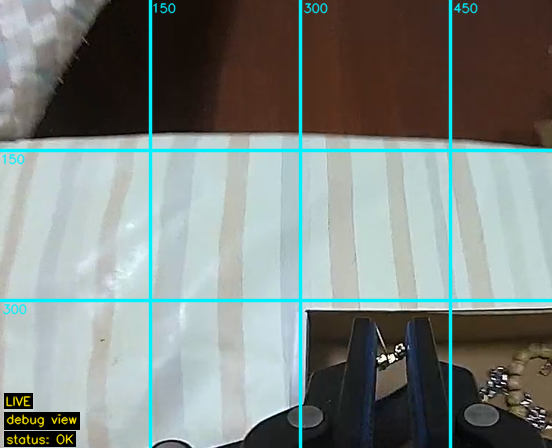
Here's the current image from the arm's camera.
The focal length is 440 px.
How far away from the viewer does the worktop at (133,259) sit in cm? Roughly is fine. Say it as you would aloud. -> twenty-six centimetres
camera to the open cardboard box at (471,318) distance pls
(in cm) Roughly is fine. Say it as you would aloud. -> eighteen centimetres
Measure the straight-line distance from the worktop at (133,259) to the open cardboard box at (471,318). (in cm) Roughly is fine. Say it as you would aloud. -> nineteen centimetres
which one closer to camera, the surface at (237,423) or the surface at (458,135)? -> the surface at (237,423)
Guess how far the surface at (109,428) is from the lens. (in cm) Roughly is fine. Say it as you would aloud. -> twenty-two centimetres
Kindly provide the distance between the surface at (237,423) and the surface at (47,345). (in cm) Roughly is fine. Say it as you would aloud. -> thirteen centimetres
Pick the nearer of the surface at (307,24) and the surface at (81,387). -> the surface at (81,387)
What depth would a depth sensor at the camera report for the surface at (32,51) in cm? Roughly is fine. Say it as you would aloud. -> thirty-five centimetres
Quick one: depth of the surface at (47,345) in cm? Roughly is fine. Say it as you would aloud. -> twenty-four centimetres
